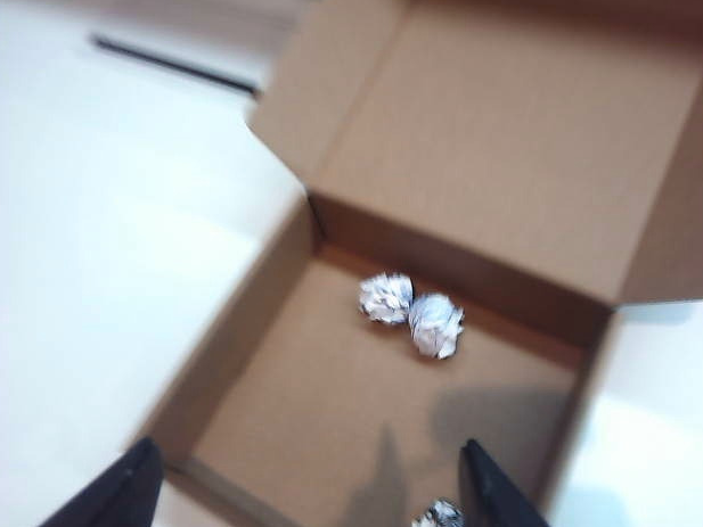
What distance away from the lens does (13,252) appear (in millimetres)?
431

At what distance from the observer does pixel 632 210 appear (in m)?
0.286

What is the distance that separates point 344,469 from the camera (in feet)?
1.024

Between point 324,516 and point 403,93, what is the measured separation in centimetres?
27.0

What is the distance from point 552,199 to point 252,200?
0.228 m

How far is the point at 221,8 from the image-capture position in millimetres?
535

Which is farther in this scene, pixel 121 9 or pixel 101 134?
pixel 121 9

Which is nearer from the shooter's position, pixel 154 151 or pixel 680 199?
pixel 680 199

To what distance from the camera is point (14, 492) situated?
339mm

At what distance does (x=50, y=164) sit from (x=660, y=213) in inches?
18.90

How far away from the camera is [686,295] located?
0.239 metres

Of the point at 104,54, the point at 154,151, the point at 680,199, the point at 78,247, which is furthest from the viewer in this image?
the point at 104,54

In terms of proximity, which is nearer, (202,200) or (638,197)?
(638,197)

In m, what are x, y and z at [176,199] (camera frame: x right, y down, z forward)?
(-0.144, -0.052, 0.429)

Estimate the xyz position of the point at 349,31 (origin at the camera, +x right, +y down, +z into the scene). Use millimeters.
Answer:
(-2, -163, 363)

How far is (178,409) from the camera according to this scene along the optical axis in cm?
30.8

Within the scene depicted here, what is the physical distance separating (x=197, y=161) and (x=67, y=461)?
0.245 m

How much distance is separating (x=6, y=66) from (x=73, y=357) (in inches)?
14.34

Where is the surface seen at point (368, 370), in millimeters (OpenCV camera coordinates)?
(11, 70, 337)

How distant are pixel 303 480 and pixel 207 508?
0.058 meters

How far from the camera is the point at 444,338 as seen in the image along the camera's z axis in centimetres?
31.9

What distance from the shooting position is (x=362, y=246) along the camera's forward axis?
36.5 cm

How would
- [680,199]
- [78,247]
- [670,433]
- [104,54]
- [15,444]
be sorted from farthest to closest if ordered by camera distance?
[104,54], [78,247], [15,444], [670,433], [680,199]
